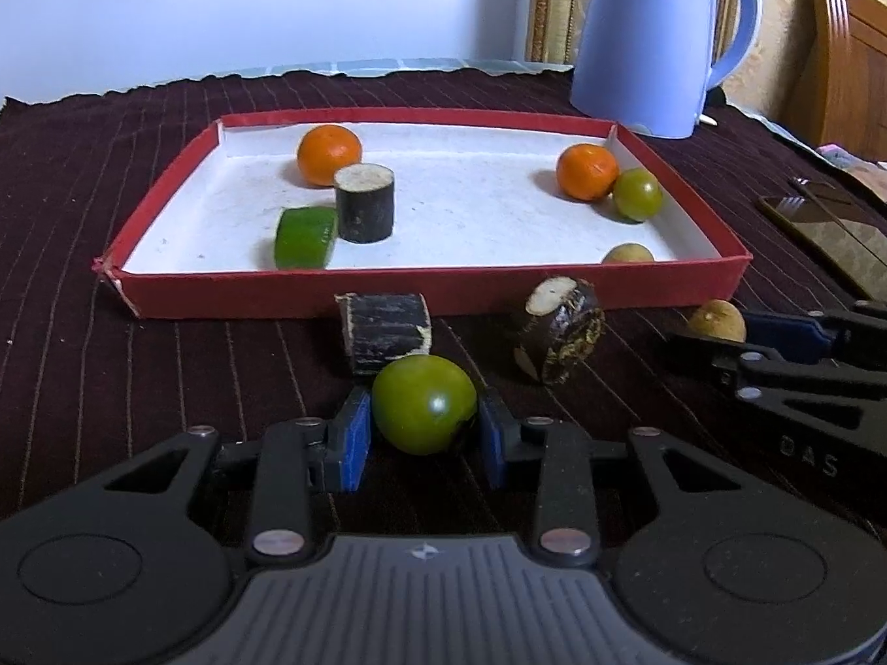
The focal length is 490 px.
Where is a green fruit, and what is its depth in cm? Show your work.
Pixel: (422, 396)
Opposite edges: (389, 441), (450, 361)
Apparent span = sqrt((450 - 389)**2 + (441 - 361)**2) = 101 px
Actual span ~ 3.0 cm
Depth = focal length * actual span / apparent span = 490 * 3.0 / 101 = 14.6 cm
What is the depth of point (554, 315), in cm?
18.1
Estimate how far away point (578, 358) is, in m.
0.192
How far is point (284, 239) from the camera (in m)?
0.225
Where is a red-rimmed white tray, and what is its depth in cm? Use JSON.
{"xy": [484, 219], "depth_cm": 29.1}
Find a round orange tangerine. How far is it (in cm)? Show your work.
Pixel: (328, 148)
Opposite edges: (301, 174), (351, 131)
Apparent span = sqrt((351 - 301)**2 + (174 - 131)**2) = 66 px
Actual span ~ 4.3 cm
Depth = focal length * actual span / apparent span = 490 * 4.3 / 66 = 31.9 cm
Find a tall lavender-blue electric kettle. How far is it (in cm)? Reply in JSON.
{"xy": [644, 72], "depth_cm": 43.1}
